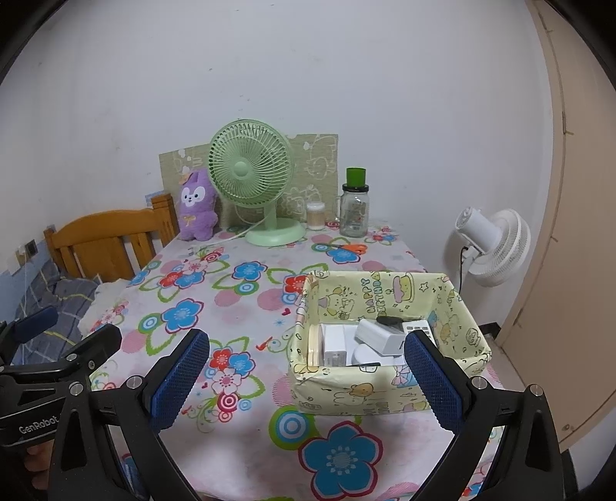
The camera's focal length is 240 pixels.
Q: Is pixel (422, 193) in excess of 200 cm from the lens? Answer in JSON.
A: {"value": false}
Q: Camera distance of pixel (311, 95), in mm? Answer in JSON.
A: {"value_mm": 571}
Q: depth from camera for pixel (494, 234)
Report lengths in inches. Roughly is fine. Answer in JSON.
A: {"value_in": 23}
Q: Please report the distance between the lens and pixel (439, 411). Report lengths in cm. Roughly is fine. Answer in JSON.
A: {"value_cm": 7}
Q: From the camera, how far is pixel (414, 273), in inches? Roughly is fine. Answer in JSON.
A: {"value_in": 12}
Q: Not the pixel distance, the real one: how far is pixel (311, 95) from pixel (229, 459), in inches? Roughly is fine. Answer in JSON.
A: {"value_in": 32}
